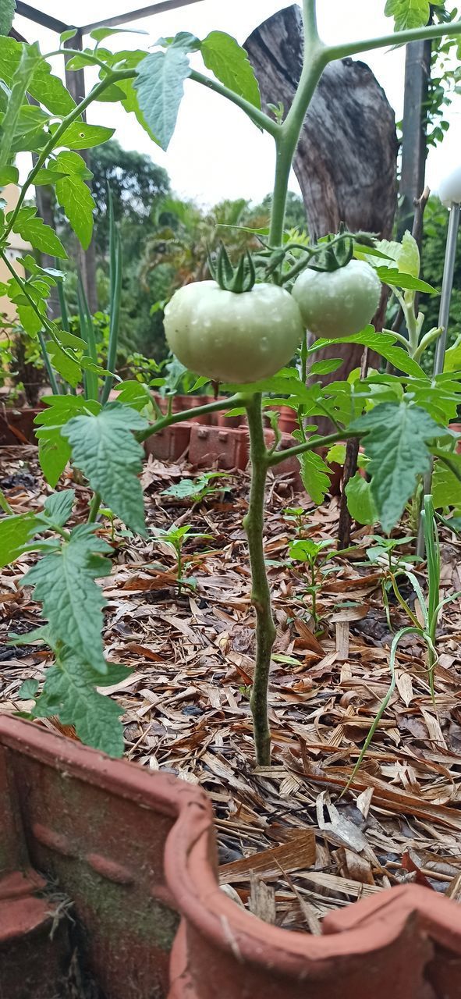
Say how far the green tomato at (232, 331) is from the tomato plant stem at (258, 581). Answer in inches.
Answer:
7.2 in
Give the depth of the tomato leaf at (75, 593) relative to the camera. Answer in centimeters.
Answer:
40.2 cm
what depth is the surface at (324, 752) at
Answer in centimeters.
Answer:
61.5 cm
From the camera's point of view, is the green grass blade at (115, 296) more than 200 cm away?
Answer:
no
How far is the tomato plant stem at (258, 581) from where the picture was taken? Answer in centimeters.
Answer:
51.9 cm
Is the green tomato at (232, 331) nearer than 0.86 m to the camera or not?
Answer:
yes
